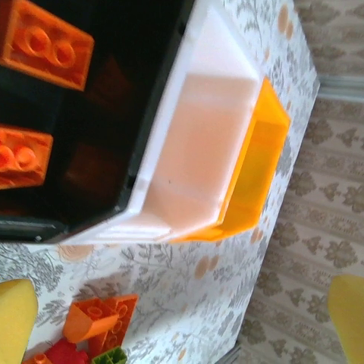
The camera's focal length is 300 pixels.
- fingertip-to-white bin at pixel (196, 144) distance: 19.5 cm.
